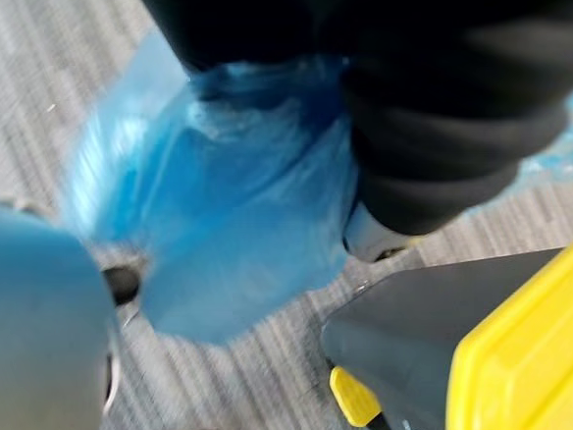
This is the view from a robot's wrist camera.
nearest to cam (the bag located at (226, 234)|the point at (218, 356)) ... the bag located at (226, 234)
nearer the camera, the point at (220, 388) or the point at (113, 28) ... the point at (220, 388)
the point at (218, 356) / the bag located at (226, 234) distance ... 533 mm
